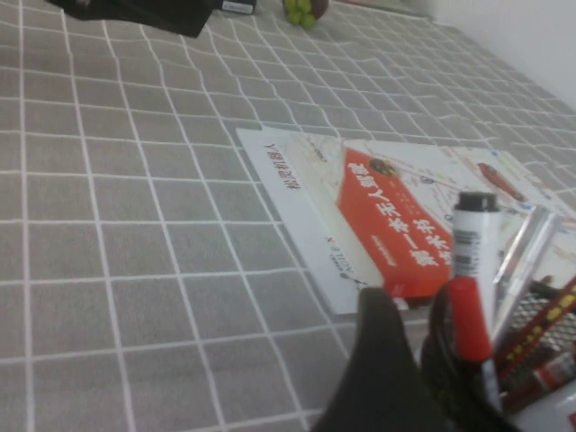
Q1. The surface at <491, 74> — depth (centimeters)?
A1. approximately 86.0 cm

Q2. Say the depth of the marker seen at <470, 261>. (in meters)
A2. approximately 0.189 m

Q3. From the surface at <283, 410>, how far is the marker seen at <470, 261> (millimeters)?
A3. approximately 124 mm

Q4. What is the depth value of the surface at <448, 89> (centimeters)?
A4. approximately 73.9 cm

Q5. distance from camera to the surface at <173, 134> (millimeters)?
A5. approximately 441 mm

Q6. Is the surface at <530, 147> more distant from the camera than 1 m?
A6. no

